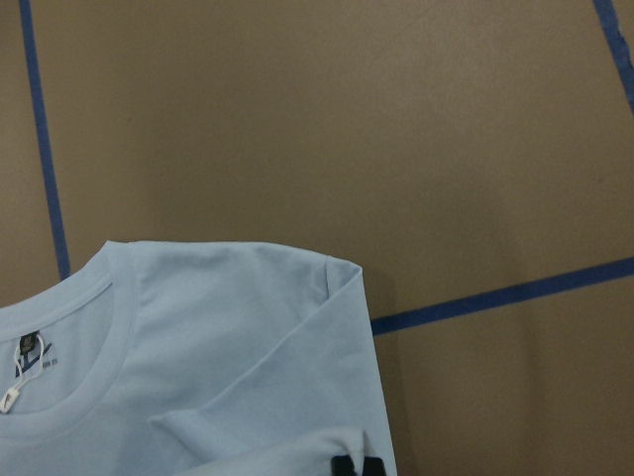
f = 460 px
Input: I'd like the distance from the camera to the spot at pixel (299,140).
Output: 31.3cm
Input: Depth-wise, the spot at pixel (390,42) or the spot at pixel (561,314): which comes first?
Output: The spot at pixel (561,314)
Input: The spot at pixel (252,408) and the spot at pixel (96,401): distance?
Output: 11.5cm
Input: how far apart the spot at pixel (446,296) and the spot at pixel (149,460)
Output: 22.4cm
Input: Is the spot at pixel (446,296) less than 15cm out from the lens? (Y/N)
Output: N
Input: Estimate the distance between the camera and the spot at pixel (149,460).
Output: 30.5cm
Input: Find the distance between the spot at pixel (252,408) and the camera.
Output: 29.4cm
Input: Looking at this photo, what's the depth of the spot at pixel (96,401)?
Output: 31.8cm
